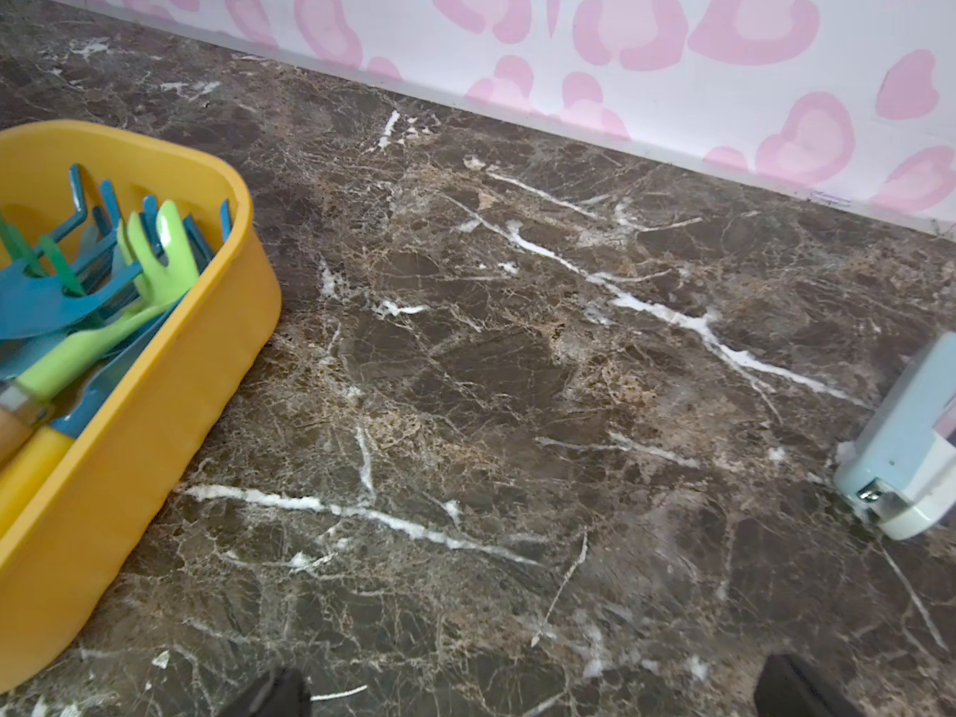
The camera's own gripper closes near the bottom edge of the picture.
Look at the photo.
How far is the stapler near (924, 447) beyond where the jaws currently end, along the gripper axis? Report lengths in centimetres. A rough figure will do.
13 centimetres
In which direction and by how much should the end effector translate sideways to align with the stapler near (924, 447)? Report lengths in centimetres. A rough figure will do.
18 centimetres to the right
